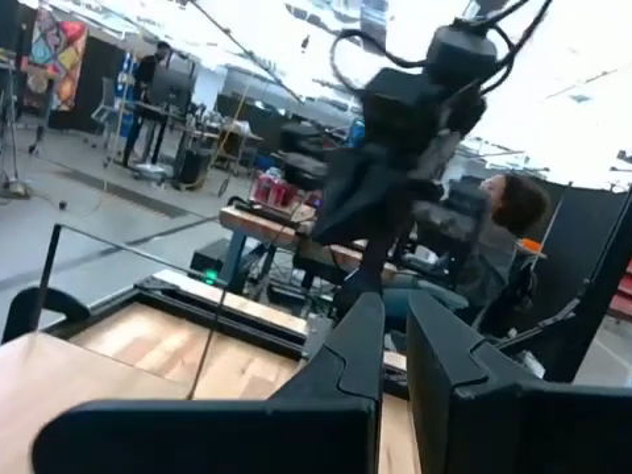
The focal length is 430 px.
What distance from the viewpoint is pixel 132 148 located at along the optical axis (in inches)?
223.28

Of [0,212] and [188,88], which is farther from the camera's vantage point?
[188,88]

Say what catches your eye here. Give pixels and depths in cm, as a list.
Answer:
- desk (337, 260): 180.2 cm

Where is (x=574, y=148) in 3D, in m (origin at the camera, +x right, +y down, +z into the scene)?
(2.881, -0.991, 4.528)

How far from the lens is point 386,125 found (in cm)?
33.5

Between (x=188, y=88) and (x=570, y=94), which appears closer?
(x=570, y=94)

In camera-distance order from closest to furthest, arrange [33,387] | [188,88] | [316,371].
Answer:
1. [316,371]
2. [33,387]
3. [188,88]

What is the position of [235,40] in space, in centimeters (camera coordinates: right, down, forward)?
(-96.8, -238.1, 523.4)

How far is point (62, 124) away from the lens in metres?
5.58

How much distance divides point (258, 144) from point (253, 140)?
0.276 ft

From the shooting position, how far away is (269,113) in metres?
5.40

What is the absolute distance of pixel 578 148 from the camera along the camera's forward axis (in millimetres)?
4514

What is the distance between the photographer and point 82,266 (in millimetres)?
3045

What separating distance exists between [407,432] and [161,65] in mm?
5657

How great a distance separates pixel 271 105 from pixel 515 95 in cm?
285.9

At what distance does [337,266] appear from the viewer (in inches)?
71.96

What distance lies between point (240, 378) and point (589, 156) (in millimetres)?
5089

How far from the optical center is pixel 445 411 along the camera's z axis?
0.07 m
